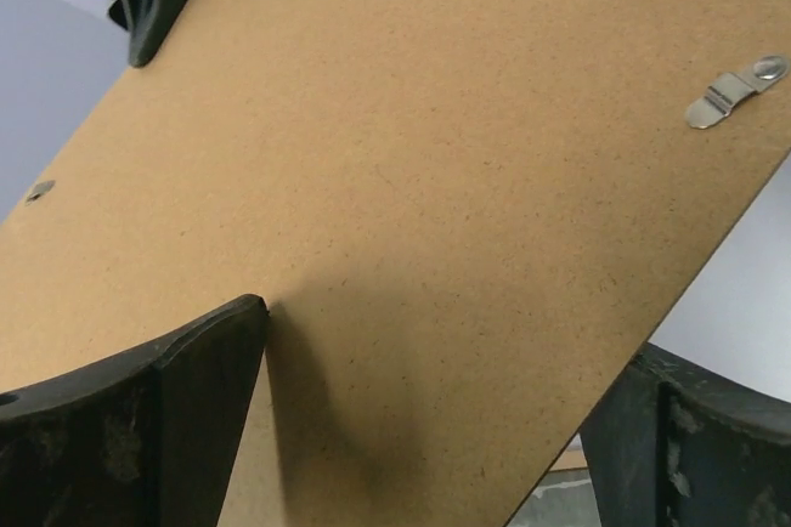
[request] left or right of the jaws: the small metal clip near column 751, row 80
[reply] Right
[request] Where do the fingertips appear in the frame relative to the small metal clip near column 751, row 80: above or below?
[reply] Below
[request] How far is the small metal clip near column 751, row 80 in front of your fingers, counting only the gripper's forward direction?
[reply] 1.6 cm
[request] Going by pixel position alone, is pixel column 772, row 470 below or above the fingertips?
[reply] Below
